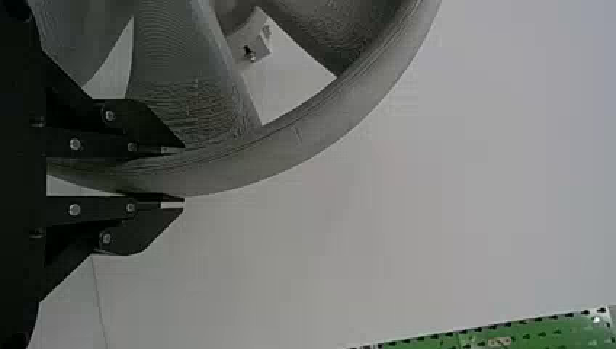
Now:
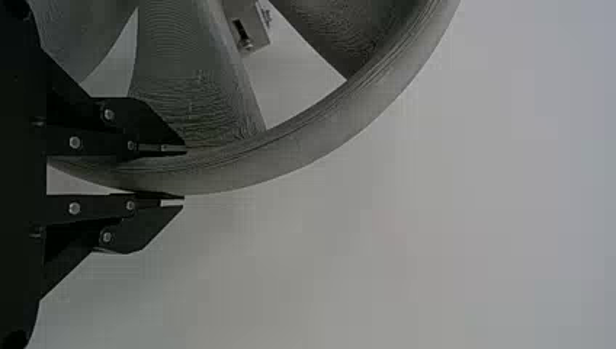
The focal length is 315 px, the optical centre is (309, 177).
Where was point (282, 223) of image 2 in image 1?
[281, 251]
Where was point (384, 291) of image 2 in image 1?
[356, 301]
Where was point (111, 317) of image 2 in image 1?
[156, 319]
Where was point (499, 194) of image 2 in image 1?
[442, 231]
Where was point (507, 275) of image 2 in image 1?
[444, 290]
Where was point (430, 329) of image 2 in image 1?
[388, 327]
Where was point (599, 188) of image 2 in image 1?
[514, 227]
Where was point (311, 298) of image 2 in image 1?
[303, 306]
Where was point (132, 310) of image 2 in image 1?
[172, 314]
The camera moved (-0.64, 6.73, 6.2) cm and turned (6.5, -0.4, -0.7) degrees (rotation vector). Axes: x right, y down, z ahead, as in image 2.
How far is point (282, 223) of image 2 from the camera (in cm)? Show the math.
In image 1: (281, 251)
Lens distortion: small
With the camera's turn undone = (281, 251) rotated by (-6.5, 0.4, 0.7) degrees = (281, 289)
Shift in y = 289 - 223 = 66 px
Pixels from centre = 289 - 177 = 112 px
Depth = (focal length · move down - pixels from centre · move ahead) / shift = (315 · 6.73 - 112 · 6.2) / 66 = (2119.95 - 694.4) / 66 = 1425.55 / 66 = 21.6 cm
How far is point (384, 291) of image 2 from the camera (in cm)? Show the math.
In image 1: (356, 301)
Lens distortion: small
With the camera's turn undone = (356, 301) rotated by (-6.5, 0.4, 0.7) degrees = (359, 345)
Shift in y = 345 - 291 = 54 px
Pixels from centre = 345 - 177 = 168 px
Depth = (focal length · move down - pixels from centre · move ahead) / shift = (315 · 6.73 - 168 · 6.2) / 54 = (2119.95 - 1041.6) / 54 = 1078.35 / 54 = 20.0 cm
